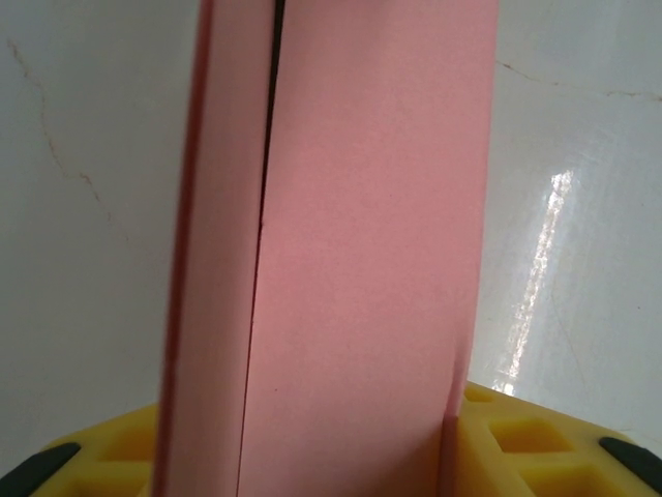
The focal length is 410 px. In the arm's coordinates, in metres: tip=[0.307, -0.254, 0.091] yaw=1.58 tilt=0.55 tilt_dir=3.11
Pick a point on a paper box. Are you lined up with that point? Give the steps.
Paper box: at (352, 269)
Where the gripper would land: (338, 399)
Gap right in the picture ~ 0.001 m
Gap up in the picture ~ 0.029 m
Picture right, in the arm's axes = (cos(yaw), sin(yaw)) = (cos(1.58), sin(1.58)) = (-0.009, 1.000)
Picture up, in the arm's axes = (-sin(yaw), cos(yaw)) = (-1.000, -0.009)
Move = gap right * picture right + gap up * picture up = 0.001 * (-0.009, 1.000) + 0.029 * (-1.000, -0.009) = (-0.029, 0.001) m
Goal = tip + move = (0.307, -0.254) + (-0.029, 0.001) = (0.278, -0.253) m
Length of the move = sqrt((-0.029)**2 + 0.001**2) = 0.029 m
Lined up (within 0.02 m)? 0.029 >= 0.02, so no
